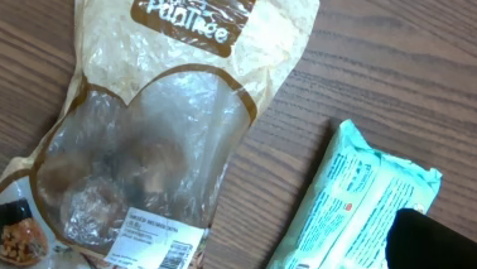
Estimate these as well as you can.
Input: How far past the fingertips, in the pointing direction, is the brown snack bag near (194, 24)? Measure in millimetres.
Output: 171 mm from the fingertips.
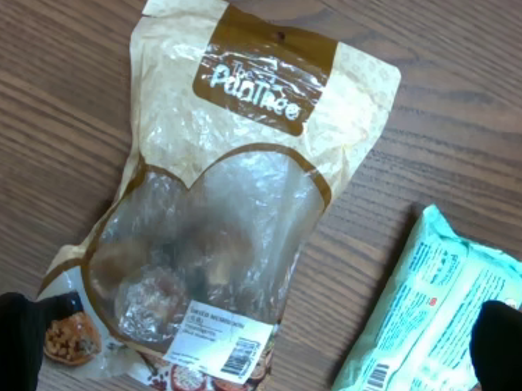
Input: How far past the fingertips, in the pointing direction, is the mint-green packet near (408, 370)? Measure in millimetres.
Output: 111 mm from the fingertips.
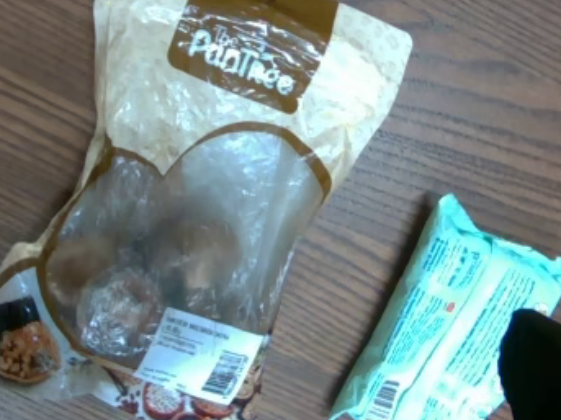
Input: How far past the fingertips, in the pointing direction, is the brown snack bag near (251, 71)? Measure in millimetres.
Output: 171 mm from the fingertips.
